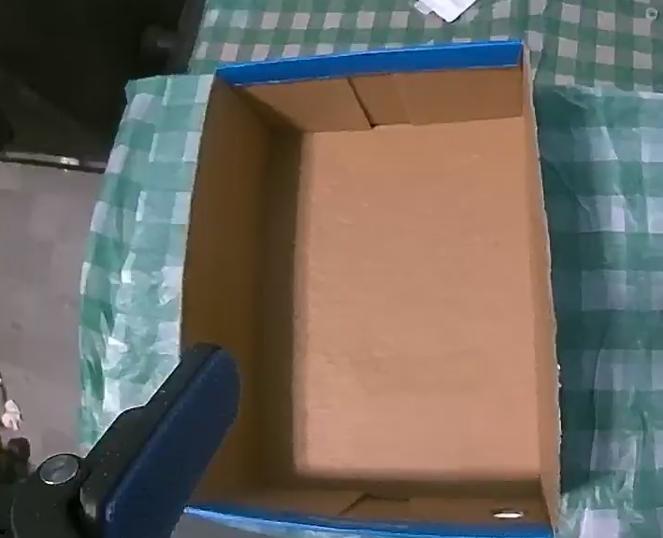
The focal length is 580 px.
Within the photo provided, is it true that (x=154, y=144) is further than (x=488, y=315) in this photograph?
Yes

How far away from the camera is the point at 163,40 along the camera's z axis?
1213 millimetres

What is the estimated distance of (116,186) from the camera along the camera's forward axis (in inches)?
20.98

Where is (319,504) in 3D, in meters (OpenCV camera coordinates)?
(-0.015, 0.161, 0.370)

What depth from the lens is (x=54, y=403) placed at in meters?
1.380

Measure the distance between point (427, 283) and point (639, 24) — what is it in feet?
2.129

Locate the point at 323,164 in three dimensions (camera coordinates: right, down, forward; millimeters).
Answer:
(-8, -86, 476)

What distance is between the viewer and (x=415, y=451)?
407mm

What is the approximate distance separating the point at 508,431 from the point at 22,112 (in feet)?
3.426

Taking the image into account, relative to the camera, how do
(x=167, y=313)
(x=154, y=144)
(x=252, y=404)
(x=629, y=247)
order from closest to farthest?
(x=629, y=247) → (x=252, y=404) → (x=167, y=313) → (x=154, y=144)

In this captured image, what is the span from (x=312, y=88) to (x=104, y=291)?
10.71 inches

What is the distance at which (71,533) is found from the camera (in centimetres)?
7.1

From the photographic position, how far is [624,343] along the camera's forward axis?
37.7cm

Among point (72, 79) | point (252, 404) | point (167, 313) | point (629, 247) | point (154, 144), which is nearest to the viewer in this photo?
point (629, 247)

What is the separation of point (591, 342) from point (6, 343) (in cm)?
158.9

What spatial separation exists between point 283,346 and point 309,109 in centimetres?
18.8

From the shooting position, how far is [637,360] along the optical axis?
37.2cm

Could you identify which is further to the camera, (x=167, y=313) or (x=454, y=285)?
(x=167, y=313)

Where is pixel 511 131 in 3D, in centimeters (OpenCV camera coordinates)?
(14.2, -11.0, 43.2)

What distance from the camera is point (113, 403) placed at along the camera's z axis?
48.3cm

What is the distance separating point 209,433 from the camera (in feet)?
0.362

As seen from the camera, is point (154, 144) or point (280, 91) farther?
point (154, 144)
